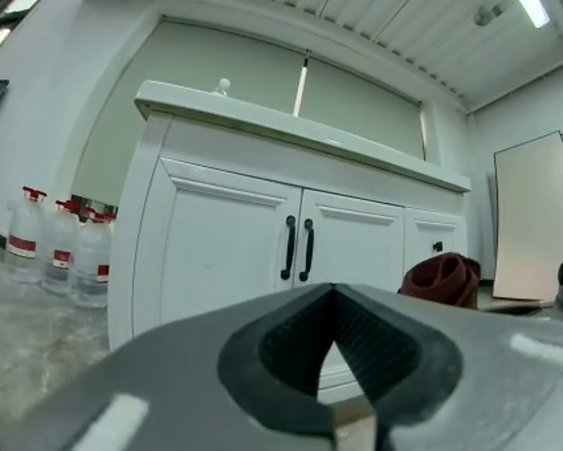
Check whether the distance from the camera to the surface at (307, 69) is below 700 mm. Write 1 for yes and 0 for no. 0
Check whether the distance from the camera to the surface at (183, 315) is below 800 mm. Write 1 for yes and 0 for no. 1
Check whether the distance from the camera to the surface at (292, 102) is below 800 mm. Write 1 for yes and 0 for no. 0
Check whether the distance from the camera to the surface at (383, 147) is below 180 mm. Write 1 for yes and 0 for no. 0
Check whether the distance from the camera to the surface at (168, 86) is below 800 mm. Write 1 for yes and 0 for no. 1
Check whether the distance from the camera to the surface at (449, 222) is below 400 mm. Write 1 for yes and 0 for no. 0
